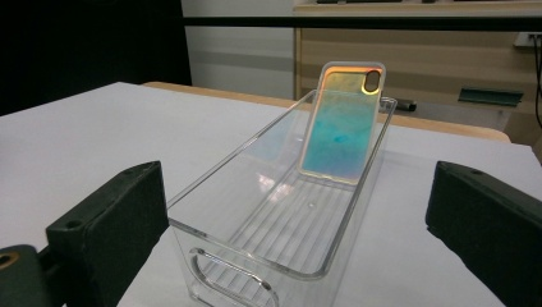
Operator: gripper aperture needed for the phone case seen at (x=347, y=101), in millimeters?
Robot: I'd say 68 mm.
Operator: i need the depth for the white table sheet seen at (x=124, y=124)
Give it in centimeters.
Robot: I'd say 45.7 cm.
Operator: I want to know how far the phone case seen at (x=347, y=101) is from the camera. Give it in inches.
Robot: The camera is 12.5 in from the phone case seen at (x=347, y=101).
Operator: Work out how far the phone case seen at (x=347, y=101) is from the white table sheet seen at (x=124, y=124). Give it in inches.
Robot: It's about 14.1 in.
